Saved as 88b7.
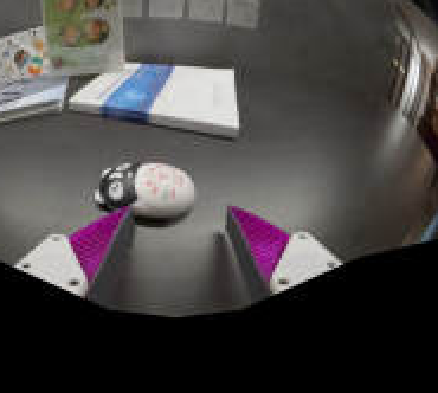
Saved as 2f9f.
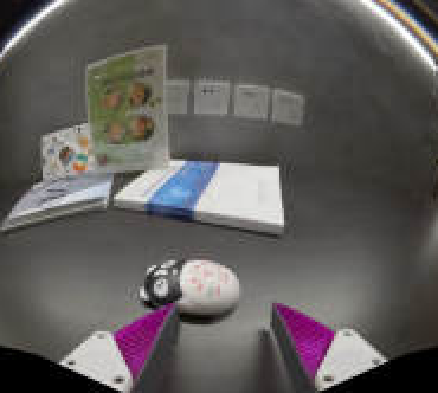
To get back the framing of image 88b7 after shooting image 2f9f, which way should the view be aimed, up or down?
down
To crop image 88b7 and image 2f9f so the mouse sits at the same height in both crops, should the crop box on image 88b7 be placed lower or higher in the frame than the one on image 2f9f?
higher
